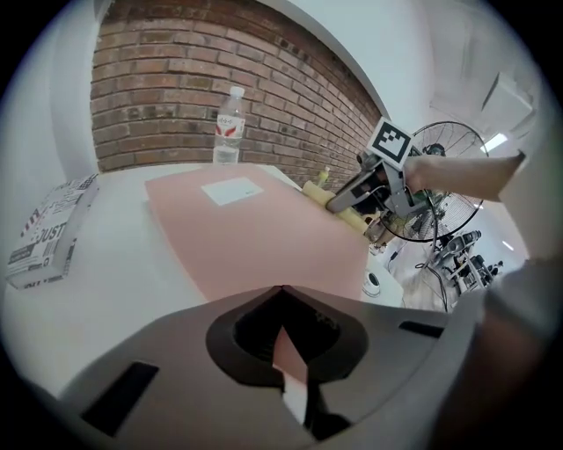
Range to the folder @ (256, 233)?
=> 15.0 cm
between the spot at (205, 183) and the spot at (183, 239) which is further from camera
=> the spot at (205, 183)
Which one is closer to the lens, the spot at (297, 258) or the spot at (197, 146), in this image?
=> the spot at (297, 258)
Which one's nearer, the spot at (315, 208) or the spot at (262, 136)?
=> the spot at (315, 208)
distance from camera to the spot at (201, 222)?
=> 14.0 cm
